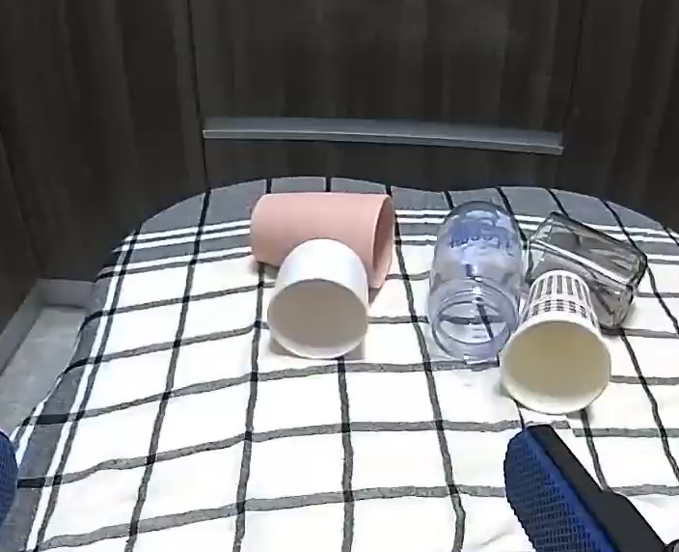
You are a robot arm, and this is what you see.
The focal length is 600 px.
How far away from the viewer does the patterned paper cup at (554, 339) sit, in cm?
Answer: I'd estimate 35.8cm.
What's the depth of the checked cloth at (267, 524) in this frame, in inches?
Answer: Around 12.0in.
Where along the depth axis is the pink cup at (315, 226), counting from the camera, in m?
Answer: Close to 0.453m.
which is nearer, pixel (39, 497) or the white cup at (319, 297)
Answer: Pixel (39, 497), it seems.
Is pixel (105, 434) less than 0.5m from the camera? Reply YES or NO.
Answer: YES
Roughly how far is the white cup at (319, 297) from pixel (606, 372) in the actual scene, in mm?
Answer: The distance is about 195mm.
